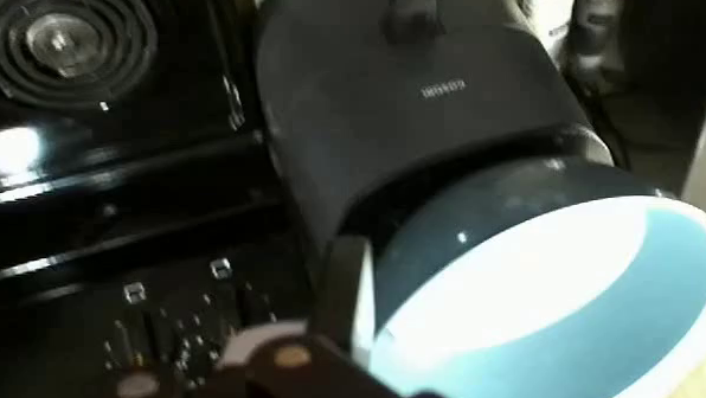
Okay, the surface at <309, 371> versus the surface at <333, 106>: which one's closer to the camera? surface at <309, 371>
What is the distance between the camera and the surface at <404, 291> (mm)? Roughly is fine. Number only. 588
depth of the surface at <25, 29>
Answer in mm. Roughly is fine. Number only. 713
Work out how far the surface at <457, 151> is from the camera's viewpoint. Answer in mm. Roughly is fine. Number only. 641
Please give distance of the surface at <457, 151> from the surface at <404, 291>. Answer in mm. Roughly is fine. Number only. 120
I'm wondering how far the surface at <309, 371> is from the surface at <431, 149>. Answer in mm. Roughly is fine. Number only. 538
Depth to the surface at <431, 149>, please. Answer in mm. Roughly is fine. Number only. 644
Range to the surface at <389, 137> (mm)? Roughly is fine. Number only. 662
